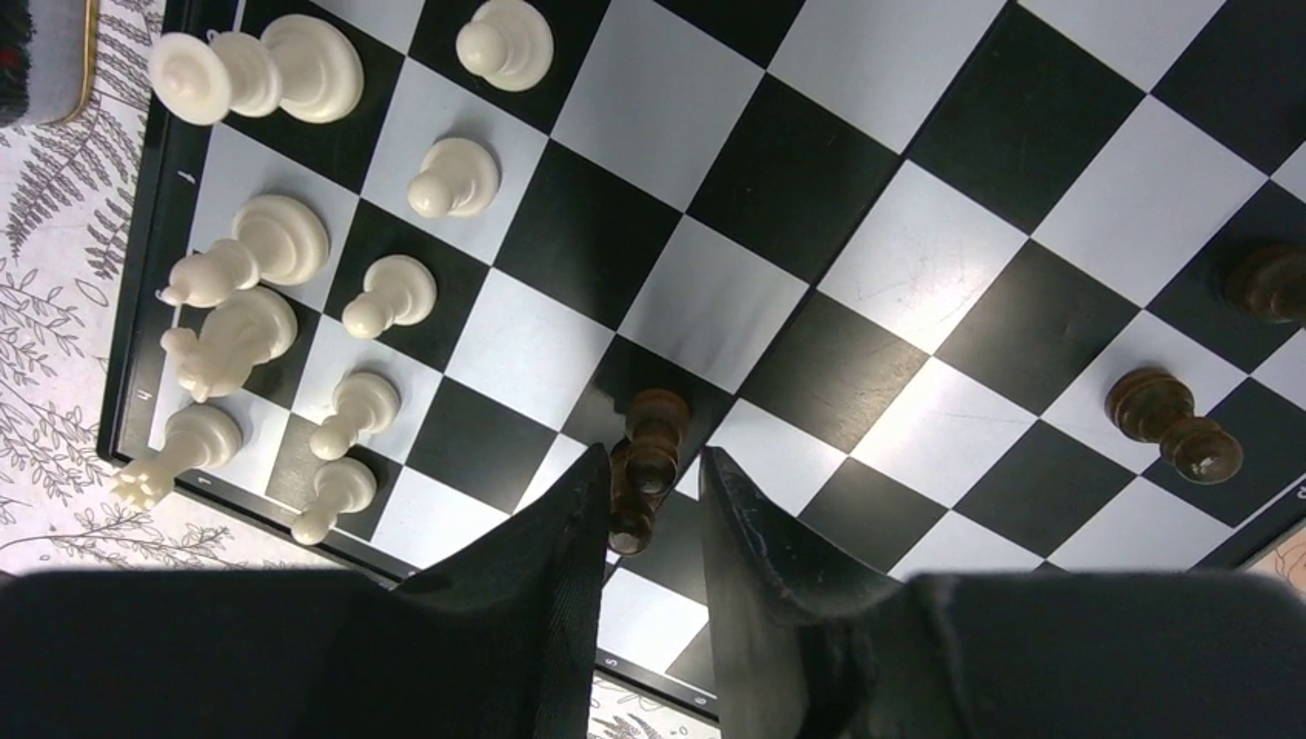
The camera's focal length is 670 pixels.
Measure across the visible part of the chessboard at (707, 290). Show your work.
Real span ~ 24.9 cm
Edge pixels: (123, 290), (1222, 290)
Span in pixels = 1222 - 123 = 1099 px
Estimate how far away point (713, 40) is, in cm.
12.5
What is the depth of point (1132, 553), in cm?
17.1
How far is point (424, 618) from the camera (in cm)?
4.1
